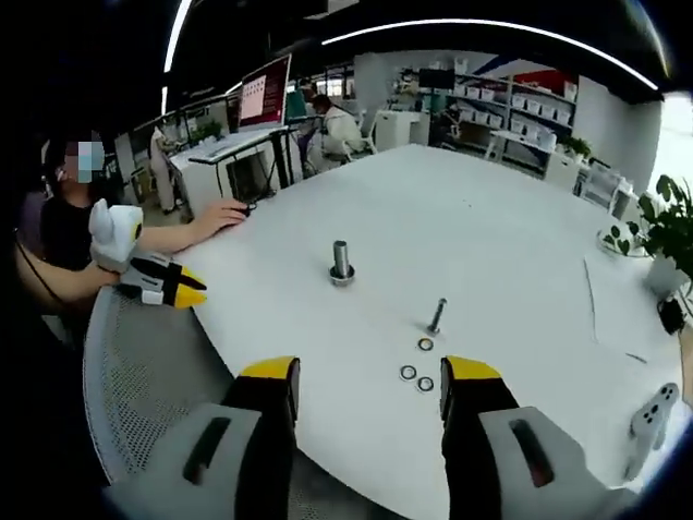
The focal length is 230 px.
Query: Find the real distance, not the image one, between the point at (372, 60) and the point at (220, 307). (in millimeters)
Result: About 5674 mm
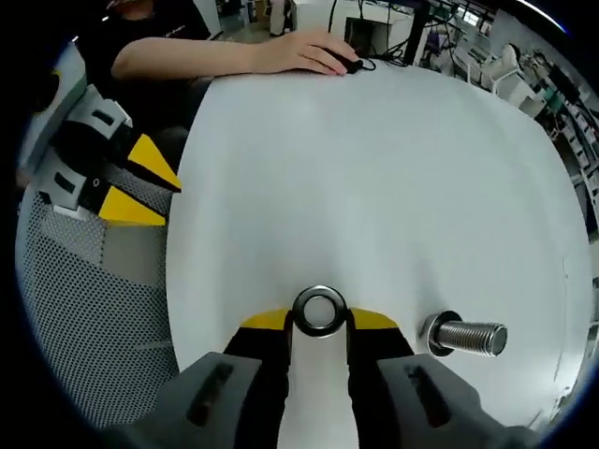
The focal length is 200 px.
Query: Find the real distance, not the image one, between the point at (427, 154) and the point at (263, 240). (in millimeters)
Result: About 180 mm
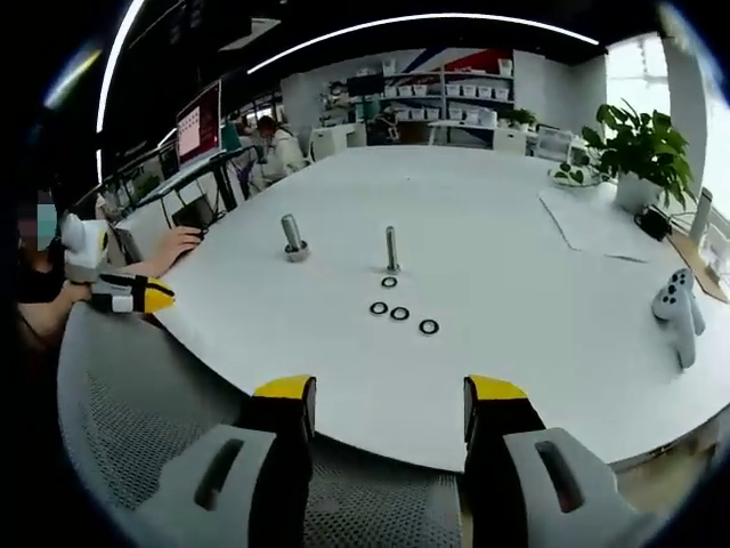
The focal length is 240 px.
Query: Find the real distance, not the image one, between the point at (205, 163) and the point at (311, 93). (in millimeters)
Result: About 4975 mm
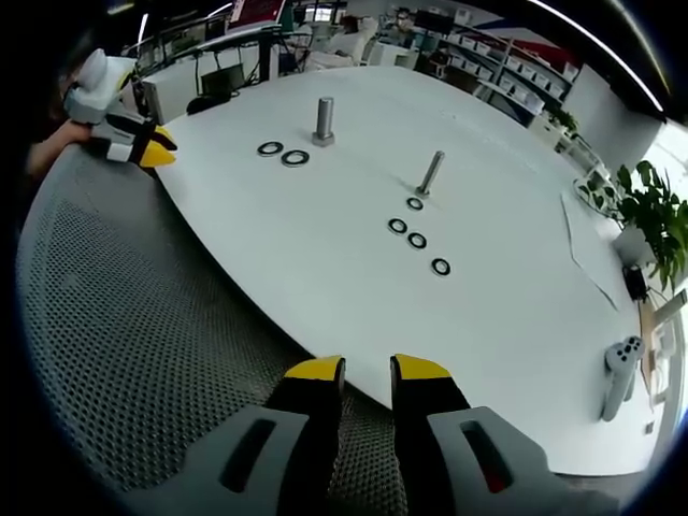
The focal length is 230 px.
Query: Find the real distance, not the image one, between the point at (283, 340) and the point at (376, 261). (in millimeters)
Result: About 102 mm
